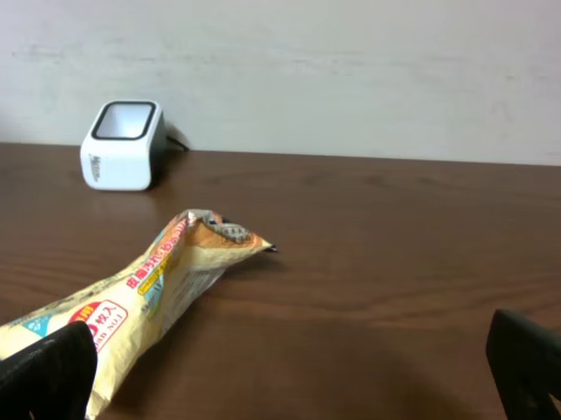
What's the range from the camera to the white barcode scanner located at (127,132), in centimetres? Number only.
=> 49.5
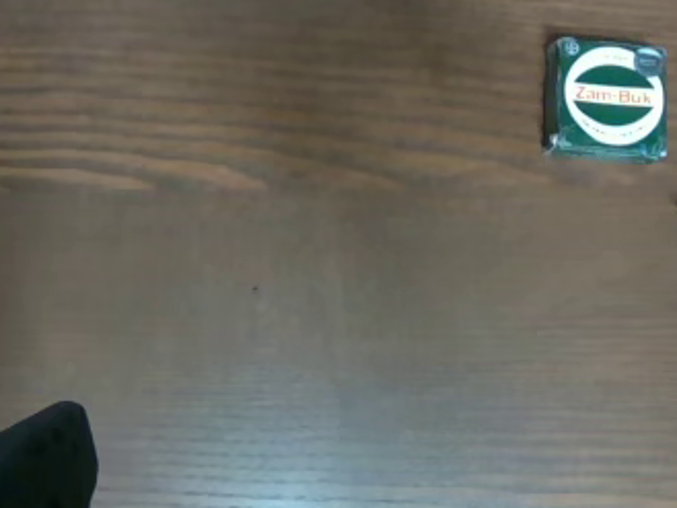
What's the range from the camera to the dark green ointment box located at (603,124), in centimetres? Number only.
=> 36.5
